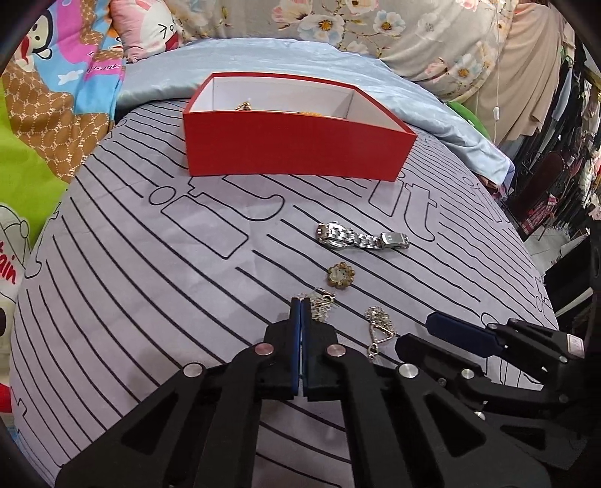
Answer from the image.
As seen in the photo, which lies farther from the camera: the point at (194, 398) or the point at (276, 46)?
point at (276, 46)

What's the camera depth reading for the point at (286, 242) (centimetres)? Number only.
17.4

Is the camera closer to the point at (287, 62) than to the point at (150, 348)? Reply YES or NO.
NO

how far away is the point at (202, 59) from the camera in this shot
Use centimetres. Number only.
42.2

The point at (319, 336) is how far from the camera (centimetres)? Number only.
8.8

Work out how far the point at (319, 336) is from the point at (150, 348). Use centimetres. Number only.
10.3

